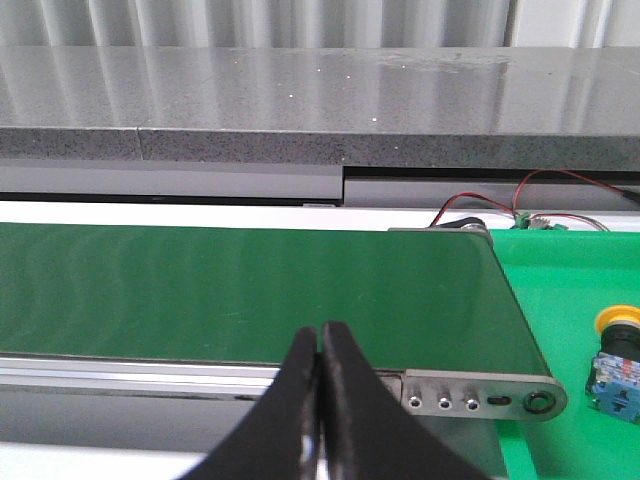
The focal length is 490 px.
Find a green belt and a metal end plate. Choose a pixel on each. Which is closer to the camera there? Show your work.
Green belt: pixel (250, 290), depth ≈ 31.9 cm
Metal end plate: pixel (480, 395), depth ≈ 25.2 cm
Comparison: 25.2 < 31.9
Answer: metal end plate
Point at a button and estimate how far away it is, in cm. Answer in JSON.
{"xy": [616, 362], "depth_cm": 31.1}
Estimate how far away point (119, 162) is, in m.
0.568
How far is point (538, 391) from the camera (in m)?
0.249
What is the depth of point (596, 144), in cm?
50.6
